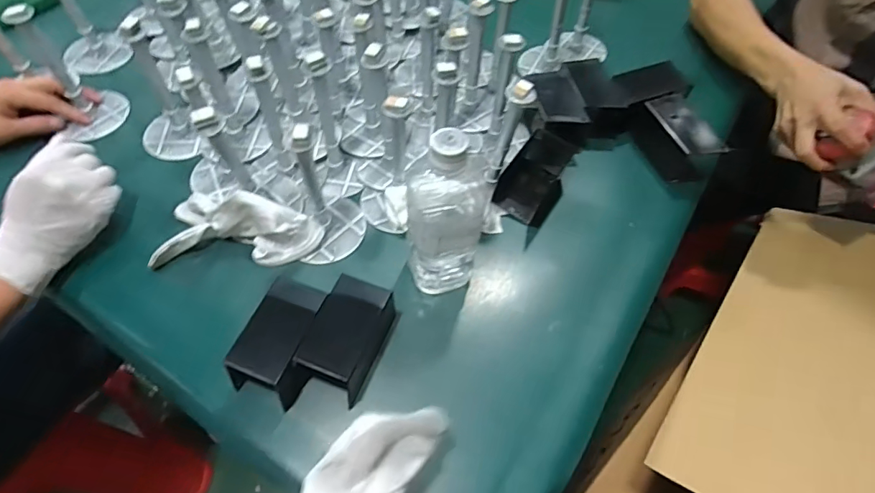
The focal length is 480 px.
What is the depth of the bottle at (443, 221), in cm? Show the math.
Endpoints: (448, 127), (448, 292)
Physical size ≈ 15.5 cm
Size in pixels = 292 − 127 = 165 px
Distance = focal length × physical size ÷ size in pixels = 480 × 15.5 ÷ 165 = 45.1 cm
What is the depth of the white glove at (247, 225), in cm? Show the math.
Endpoints: (157, 247), (320, 243)
Physical size ≈ 17.6 cm
Size in pixels = √((320 − 157)² + (247 − 243)²) = 163 px
Distance = focal length × physical size ÷ size in pixels = 480 × 17.6 ÷ 163 = 51.8 cm
